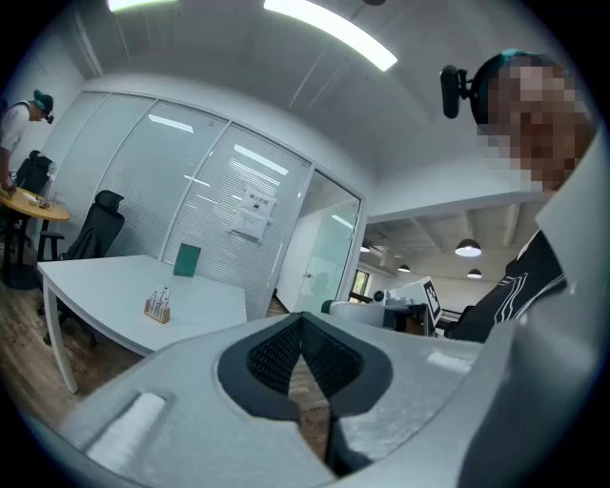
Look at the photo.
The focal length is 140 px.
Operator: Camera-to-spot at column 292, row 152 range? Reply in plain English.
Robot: Seen from the camera, the spot at column 292, row 152 lies at a depth of 1.59 metres.
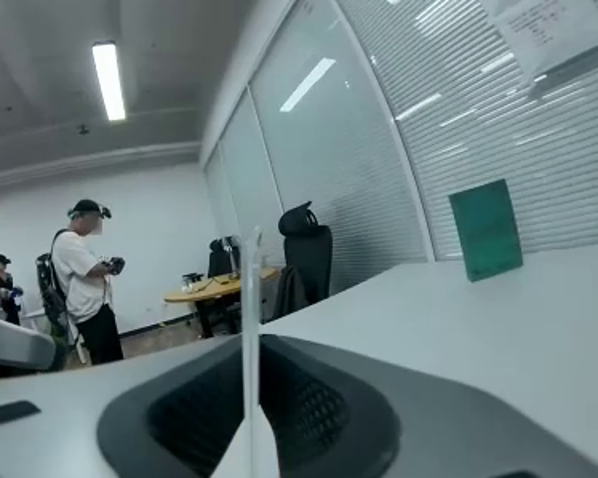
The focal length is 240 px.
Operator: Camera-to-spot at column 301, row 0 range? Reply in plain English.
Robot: Seen from the camera, the spot at column 301, row 0 lies at a depth of 1.13 metres.
